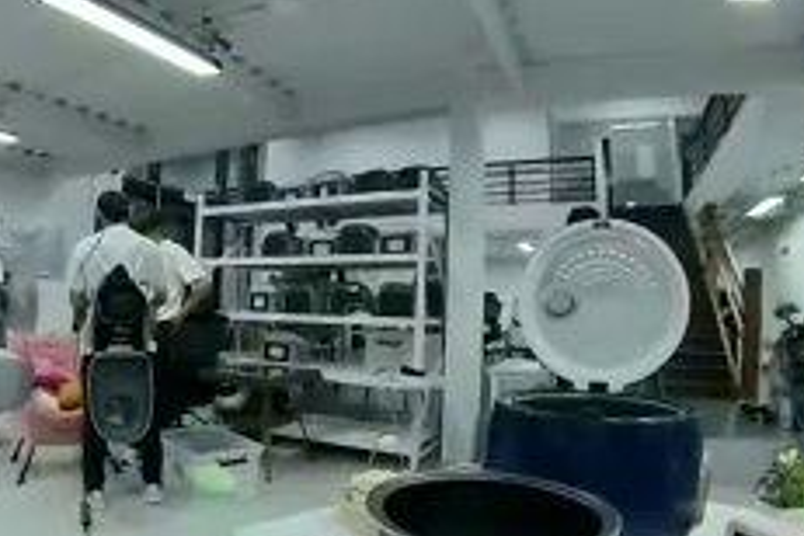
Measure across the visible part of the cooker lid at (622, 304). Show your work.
Real size ≈ 26.3 cm
Opposite edges: (520, 304), (687, 304)
Size in the image = 687 − 520 = 167 px
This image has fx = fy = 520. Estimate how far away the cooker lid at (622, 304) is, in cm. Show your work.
Distance = focal length × real size ÷ size in the image = 520 × 26.3 ÷ 167 = 81.9 cm
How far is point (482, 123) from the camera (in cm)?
360.5
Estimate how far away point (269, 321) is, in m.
4.125
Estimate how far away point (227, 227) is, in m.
4.410
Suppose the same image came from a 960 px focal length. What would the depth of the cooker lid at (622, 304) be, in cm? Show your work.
Distance = focal length × real size ÷ size in the image = 960 × 26.3 ÷ 167 = 151.2 cm
